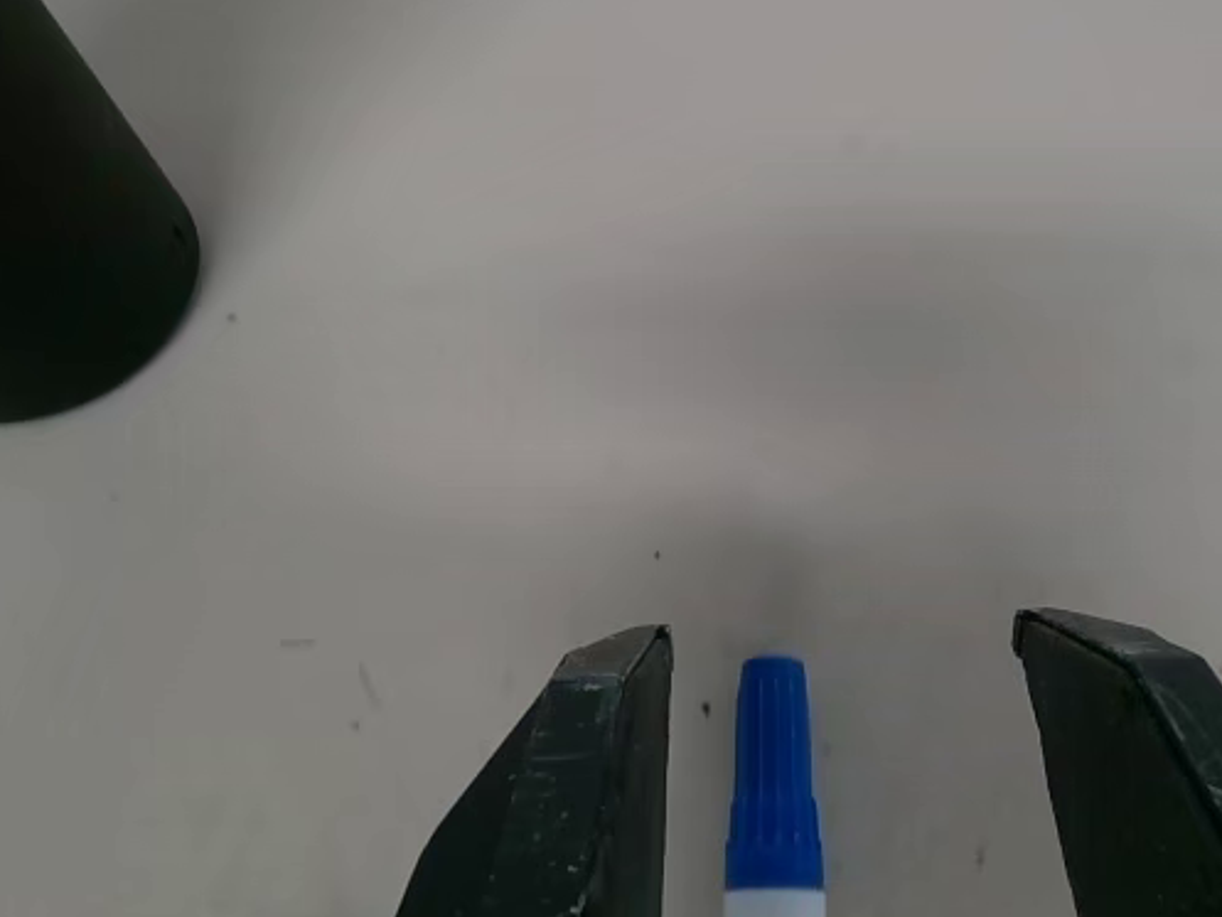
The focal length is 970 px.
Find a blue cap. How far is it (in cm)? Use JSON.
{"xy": [770, 849], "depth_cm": 13.9}
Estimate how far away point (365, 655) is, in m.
0.16
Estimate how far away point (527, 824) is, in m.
0.07
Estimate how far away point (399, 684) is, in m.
0.16
